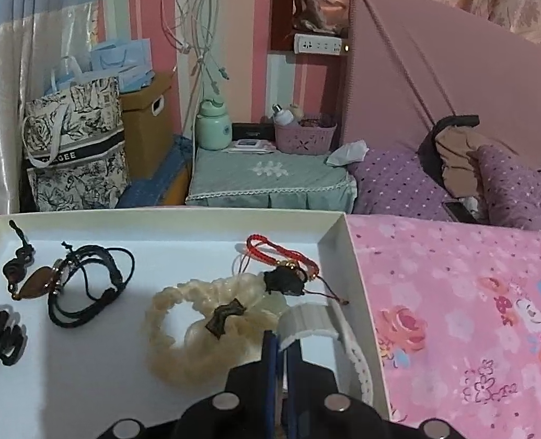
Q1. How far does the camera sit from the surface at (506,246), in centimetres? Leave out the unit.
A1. 26.6

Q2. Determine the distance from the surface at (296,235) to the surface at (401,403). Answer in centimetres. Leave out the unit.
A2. 14.6

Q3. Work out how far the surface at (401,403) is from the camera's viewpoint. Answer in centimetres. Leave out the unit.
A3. 15.8

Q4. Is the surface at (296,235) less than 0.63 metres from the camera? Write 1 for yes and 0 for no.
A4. 1

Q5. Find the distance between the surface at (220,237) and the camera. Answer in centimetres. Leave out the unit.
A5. 25.2

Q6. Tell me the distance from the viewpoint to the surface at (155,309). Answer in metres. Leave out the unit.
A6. 0.176

